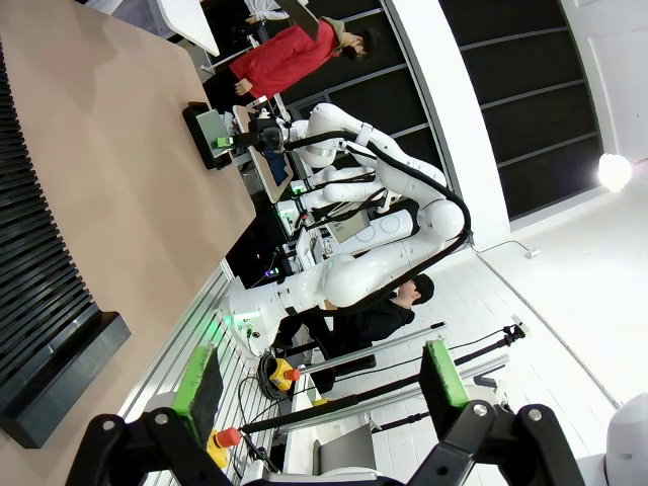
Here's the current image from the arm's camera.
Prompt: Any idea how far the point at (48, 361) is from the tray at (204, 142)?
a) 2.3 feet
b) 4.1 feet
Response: a) 2.3 feet

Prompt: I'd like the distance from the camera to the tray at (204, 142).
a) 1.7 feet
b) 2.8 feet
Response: b) 2.8 feet

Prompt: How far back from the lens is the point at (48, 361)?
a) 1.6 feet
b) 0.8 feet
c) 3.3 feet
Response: b) 0.8 feet

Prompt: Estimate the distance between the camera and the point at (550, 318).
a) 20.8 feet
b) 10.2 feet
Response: b) 10.2 feet

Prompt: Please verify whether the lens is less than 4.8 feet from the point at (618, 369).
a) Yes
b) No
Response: b) No

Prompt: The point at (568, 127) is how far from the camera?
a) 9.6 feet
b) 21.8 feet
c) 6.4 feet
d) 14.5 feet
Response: d) 14.5 feet

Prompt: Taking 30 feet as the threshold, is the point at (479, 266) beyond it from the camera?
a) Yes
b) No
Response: b) No

